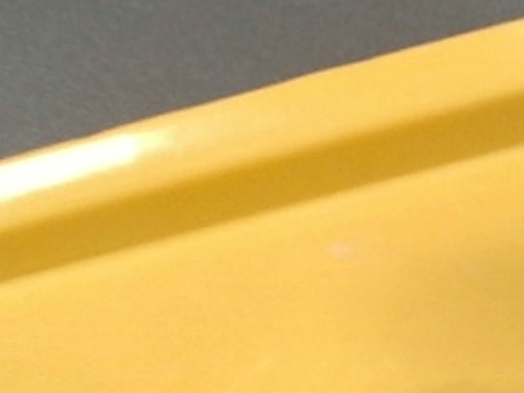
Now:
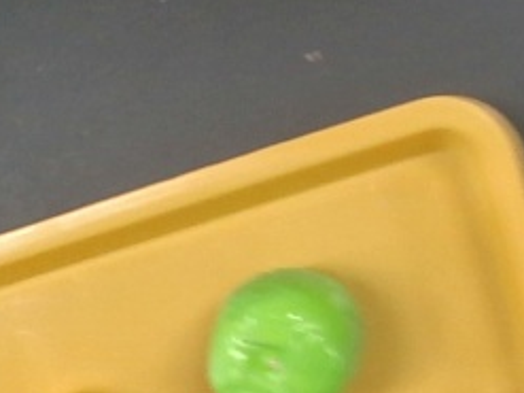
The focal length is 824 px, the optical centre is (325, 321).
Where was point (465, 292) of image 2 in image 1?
out of view
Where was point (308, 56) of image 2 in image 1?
out of view
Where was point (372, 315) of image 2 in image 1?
out of view
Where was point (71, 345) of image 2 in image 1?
out of view
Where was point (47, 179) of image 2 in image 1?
out of view
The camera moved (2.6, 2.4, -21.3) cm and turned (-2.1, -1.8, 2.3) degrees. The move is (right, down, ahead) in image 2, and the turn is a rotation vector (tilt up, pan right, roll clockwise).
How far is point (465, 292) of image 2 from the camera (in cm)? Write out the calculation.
Match in image 1: out of view, so can't triangulate
Estimated depth: about 40.8 cm
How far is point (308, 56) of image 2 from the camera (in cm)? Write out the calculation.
Match in image 1: out of view, so can't triangulate
Estimated depth: about 39.6 cm
